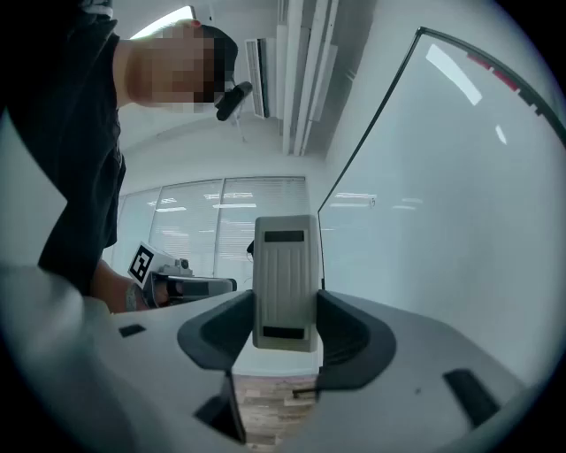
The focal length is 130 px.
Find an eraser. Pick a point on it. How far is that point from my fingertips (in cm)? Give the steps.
Where the fingertips would meet: at (276, 288), depth ≈ 10.7 cm
Eraser: at (286, 278), depth ≈ 9.3 cm
Ahead = object depth - fingertip depth = 9.3 - 10.7 = -1.4 cm
Right of the fingertips ≈ 0.8 cm
Down from the fingertips ≈ -1.5 cm
Straight-line distance = √(ahead² + right² + down²) = √((-1.4)² + 0.8² + (-1.5)²) = 2.2 cm
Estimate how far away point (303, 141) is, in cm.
154.9
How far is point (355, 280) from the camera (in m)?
0.55
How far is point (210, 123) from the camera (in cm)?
205.9
